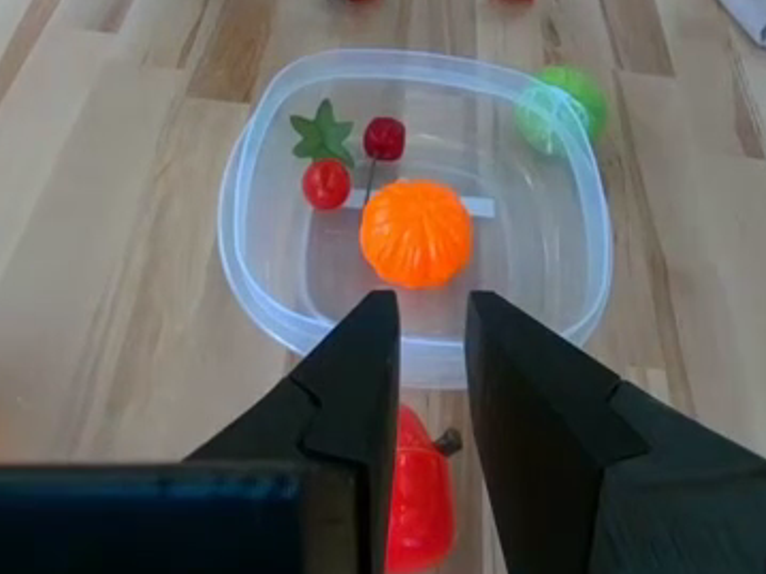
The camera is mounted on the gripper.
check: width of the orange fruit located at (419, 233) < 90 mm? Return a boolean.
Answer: true
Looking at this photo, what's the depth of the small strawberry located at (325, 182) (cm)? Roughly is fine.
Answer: I'd say 34 cm.
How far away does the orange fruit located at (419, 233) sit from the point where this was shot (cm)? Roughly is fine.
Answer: The camera is 31 cm from the orange fruit located at (419, 233).
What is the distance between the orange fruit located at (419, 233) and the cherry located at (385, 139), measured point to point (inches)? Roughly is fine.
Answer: It's about 3 in.
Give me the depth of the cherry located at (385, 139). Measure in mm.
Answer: Close to 363 mm.
